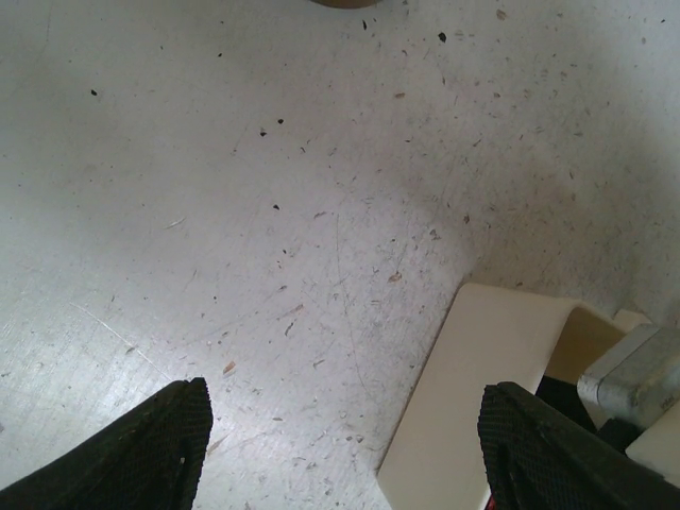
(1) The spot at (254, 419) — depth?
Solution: 198 millimetres
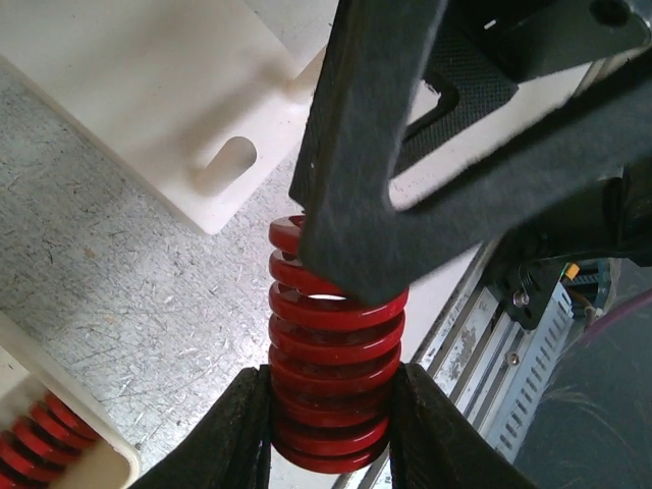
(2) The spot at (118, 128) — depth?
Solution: 193 millimetres
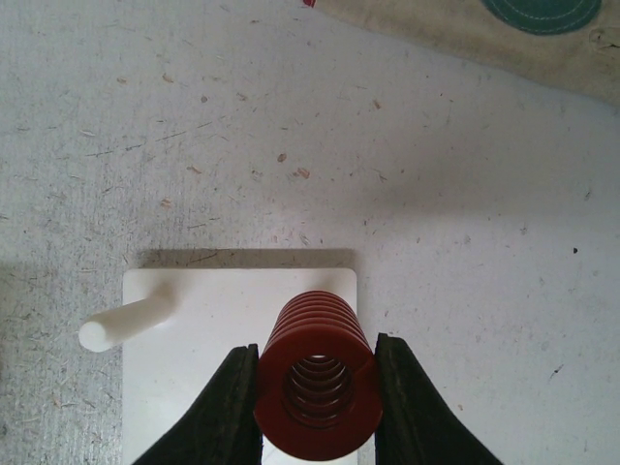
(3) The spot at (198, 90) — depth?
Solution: 209 millimetres
